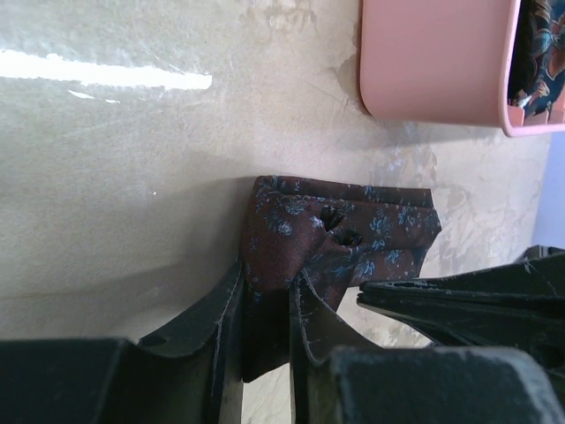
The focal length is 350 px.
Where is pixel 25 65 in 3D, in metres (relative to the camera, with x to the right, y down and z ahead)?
(-0.078, -0.044, 0.102)

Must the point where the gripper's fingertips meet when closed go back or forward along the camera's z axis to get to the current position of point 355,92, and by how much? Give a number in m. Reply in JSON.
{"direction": "forward", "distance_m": 0.061}

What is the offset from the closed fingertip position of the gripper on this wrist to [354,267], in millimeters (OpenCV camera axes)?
(40, 1, 19)

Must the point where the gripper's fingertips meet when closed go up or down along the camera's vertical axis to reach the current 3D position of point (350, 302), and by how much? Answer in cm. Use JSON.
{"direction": "down", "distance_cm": 4.0}

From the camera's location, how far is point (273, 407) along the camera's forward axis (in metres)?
0.213

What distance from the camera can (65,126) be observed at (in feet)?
0.365

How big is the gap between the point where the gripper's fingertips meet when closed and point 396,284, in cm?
6.2

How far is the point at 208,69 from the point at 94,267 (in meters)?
0.090

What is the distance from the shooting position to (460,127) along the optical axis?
0.329 metres

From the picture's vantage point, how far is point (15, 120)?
0.335 feet

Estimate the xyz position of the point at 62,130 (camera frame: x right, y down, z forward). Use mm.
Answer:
(-74, -28, 111)

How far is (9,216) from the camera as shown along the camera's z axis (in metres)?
0.105

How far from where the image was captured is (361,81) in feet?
0.668

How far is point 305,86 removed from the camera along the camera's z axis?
0.593 feet

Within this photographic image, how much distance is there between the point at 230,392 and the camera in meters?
0.103

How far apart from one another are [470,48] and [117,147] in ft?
0.506

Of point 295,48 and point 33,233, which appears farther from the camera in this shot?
point 295,48

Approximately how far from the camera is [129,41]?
11.9cm

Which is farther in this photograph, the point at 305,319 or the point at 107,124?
the point at 107,124

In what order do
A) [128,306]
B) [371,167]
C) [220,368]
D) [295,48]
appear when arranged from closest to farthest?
[220,368] < [128,306] < [295,48] < [371,167]

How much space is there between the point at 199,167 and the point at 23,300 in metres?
0.078

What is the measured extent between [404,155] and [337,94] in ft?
0.307

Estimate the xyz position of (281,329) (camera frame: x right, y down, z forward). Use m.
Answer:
(-0.003, 0.041, 0.123)

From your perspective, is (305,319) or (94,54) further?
(94,54)

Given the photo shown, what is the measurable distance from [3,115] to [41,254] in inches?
1.76

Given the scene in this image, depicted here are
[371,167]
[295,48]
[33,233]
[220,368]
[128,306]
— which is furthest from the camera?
[371,167]

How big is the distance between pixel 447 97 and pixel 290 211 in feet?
0.355
